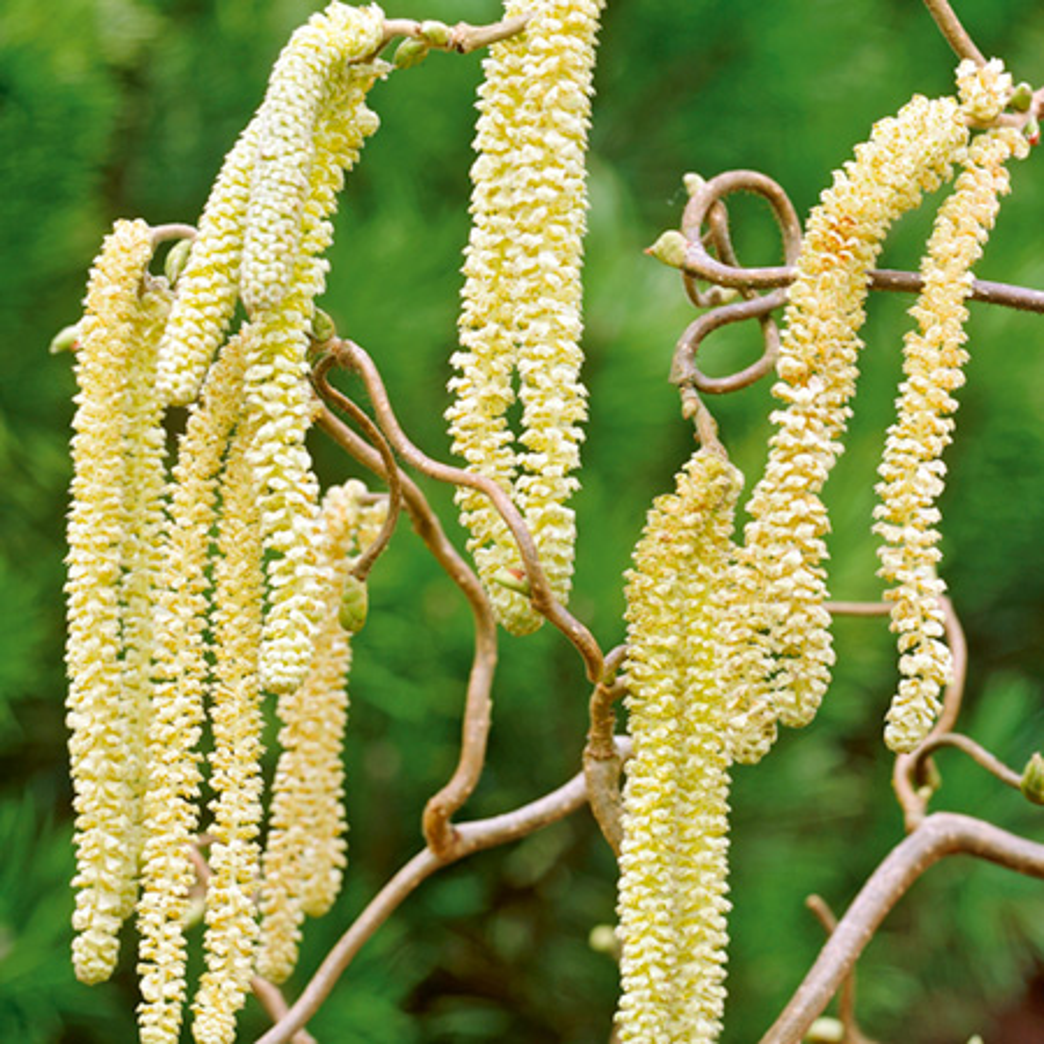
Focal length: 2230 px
Operator: Can you estimate how long the yellow catkin located at 100,597 is? Use m.
Robot: 0.064
Operator: What's the minimum gripper opening that fits around the yellow catkin located at 100,597? Use m.
Robot: 0.006
Operator: For my depth test, please say which of the corkscrew hazel branch located at 481,655 and the curled loop of branch located at 731,277 is the farther object.
Robot: corkscrew hazel branch
Operator: Before I go further, how long is the curled loop of branch located at 731,277? Use m.
Robot: 0.020
Operator: At what distance from the camera does the yellow catkin located at 100,597 appear? Use m.
Robot: 0.187
